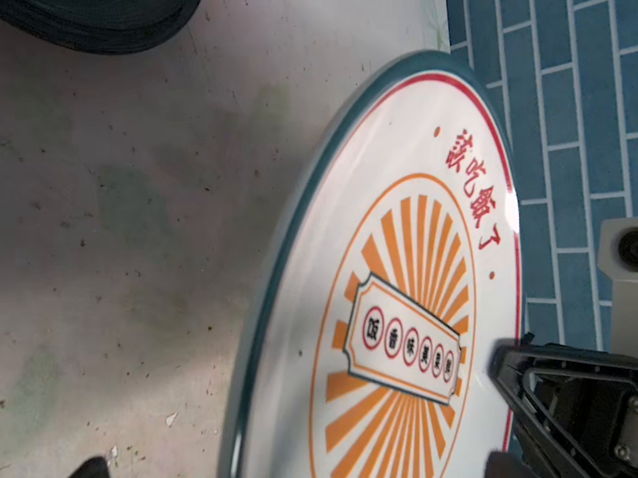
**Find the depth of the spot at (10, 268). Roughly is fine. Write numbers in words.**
One hundred sixty-three millimetres

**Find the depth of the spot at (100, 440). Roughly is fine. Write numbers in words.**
One hundred ninety millimetres

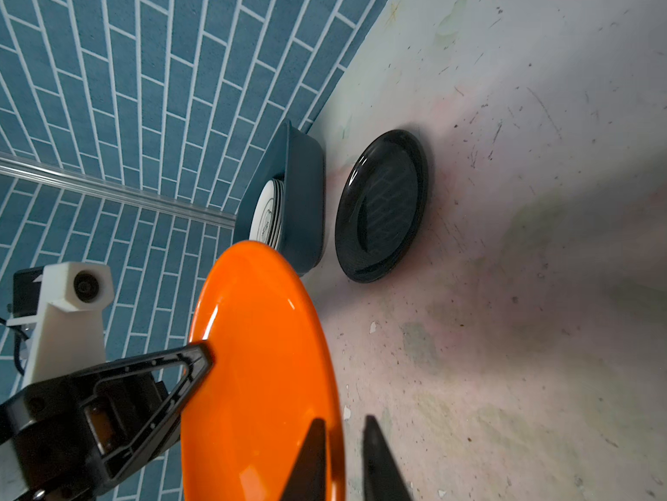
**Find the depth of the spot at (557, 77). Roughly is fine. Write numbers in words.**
One hundred eighty-eight millimetres

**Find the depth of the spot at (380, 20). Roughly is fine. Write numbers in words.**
Four hundred twenty millimetres

